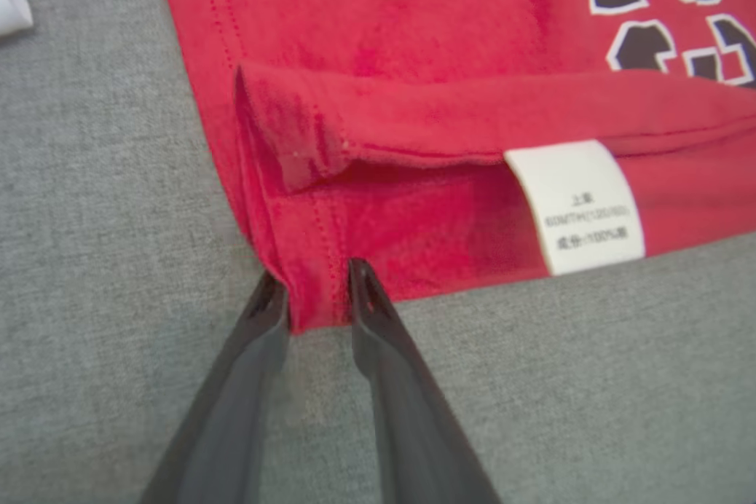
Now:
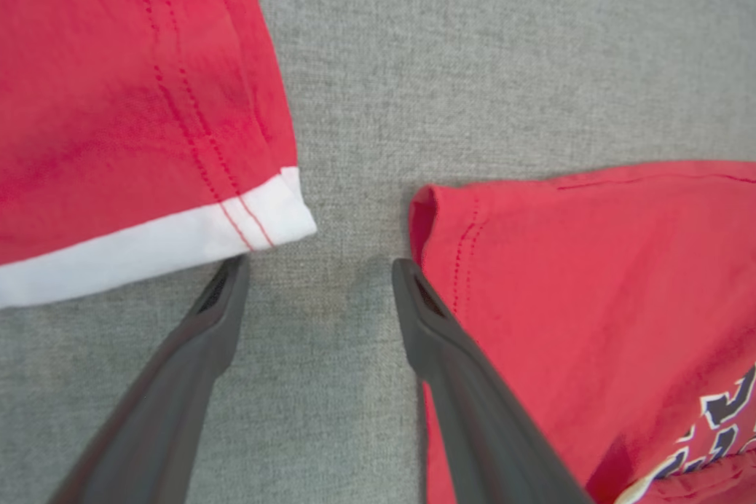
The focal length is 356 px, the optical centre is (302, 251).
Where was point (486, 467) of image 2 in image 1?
on the gripper
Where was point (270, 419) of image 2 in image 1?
[11, 238]
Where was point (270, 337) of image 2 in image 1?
[3, 139]
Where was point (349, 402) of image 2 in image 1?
[114, 215]
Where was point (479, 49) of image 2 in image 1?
out of view
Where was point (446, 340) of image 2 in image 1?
on the gripper
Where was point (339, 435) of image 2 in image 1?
[108, 261]
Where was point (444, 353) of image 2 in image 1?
on the gripper
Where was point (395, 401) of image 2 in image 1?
[180, 215]
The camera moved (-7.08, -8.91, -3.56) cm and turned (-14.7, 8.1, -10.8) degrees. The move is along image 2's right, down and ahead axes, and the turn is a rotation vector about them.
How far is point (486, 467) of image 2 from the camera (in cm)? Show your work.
In image 1: it moves with the camera, so can't triangulate
Estimated depth: about 5.5 cm
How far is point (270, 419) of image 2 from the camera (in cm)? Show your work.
In image 1: (11, 238)
Lens distortion: small
Without the rotation = (11, 238) rotated by (14.7, -8.1, 10.8) degrees = (-92, 61)
Disparity in x = -92 - 270 = -362 px
Pixels from centre = -92 - 302 = -394 px
Depth = (focal length * move right - pixels from centre * move ahead) / disparity = (356 * (-7.08) - (-394) * (-3.56)) / (-362) = (-2520.48 - 1402.64) / (-362) = -3923.12 / (-362) = 10.8 cm
